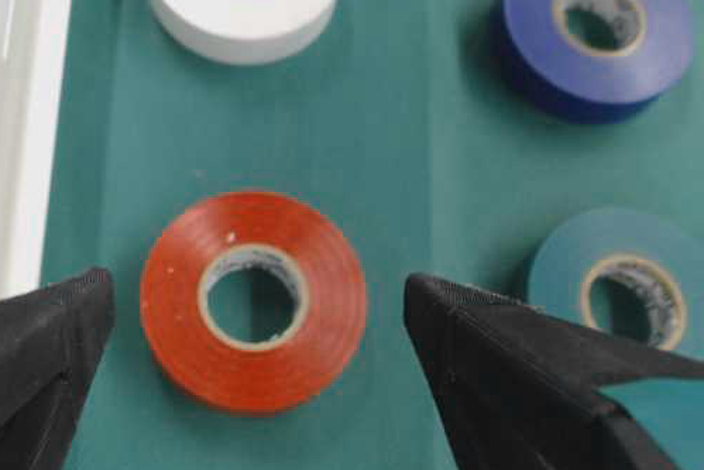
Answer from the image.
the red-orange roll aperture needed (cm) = 7.5
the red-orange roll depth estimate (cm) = 28.7
